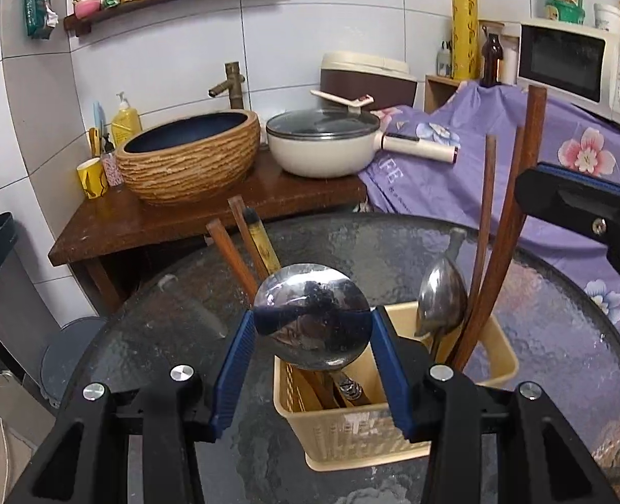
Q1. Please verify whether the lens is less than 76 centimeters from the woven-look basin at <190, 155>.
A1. Yes

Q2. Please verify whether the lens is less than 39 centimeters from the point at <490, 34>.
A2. No

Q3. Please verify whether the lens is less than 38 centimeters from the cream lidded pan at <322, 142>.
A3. No

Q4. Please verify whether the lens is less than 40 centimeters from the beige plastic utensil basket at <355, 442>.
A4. Yes

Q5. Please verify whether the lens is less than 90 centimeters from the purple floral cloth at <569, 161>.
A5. Yes

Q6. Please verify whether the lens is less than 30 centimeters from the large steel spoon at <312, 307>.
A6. Yes

